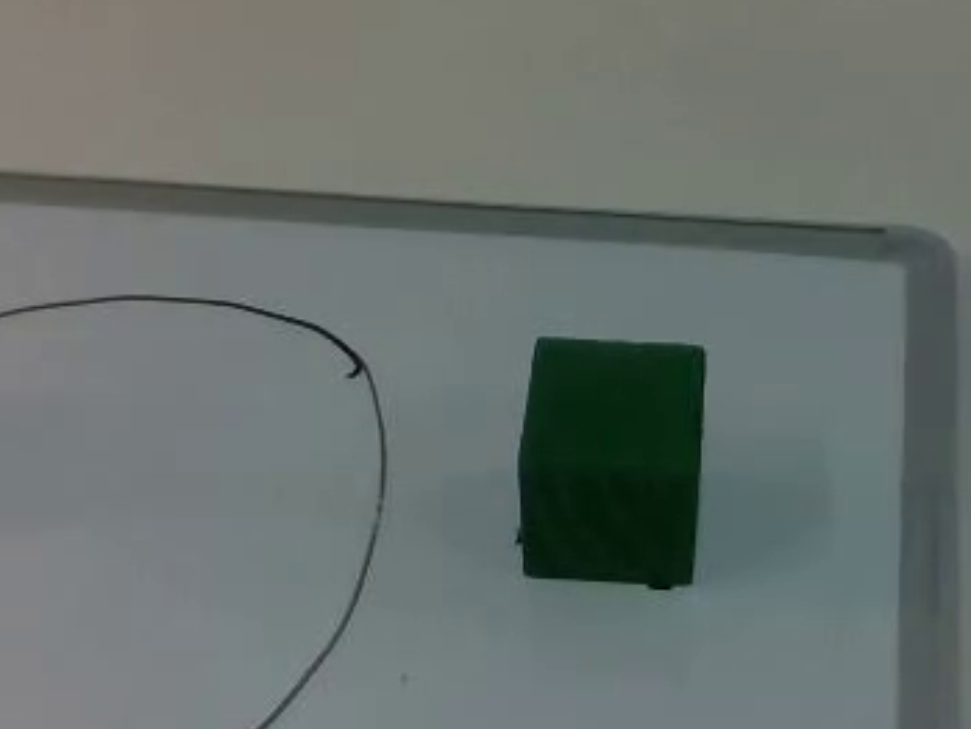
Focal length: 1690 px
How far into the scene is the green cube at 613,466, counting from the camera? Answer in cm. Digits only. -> 44.7
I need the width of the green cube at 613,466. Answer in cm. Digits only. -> 4.8
